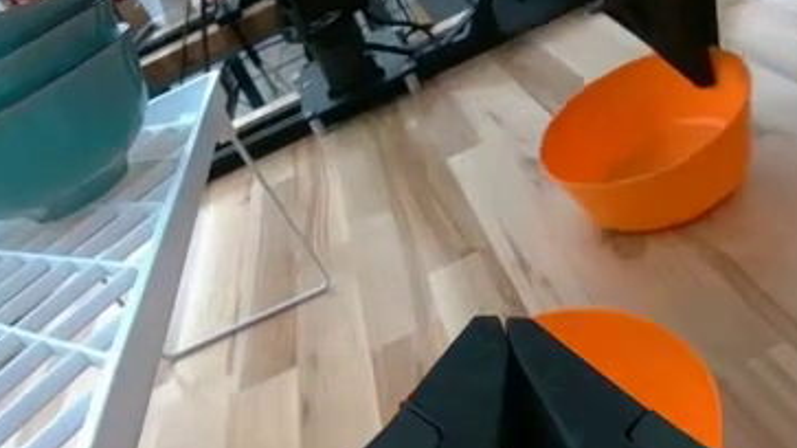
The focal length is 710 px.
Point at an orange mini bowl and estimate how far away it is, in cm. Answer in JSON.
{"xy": [646, 141], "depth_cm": 44.6}
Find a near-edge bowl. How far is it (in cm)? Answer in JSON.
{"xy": [36, 161], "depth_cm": 27.2}
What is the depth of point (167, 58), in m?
1.787
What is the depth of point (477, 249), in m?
0.444
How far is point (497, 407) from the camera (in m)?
0.075
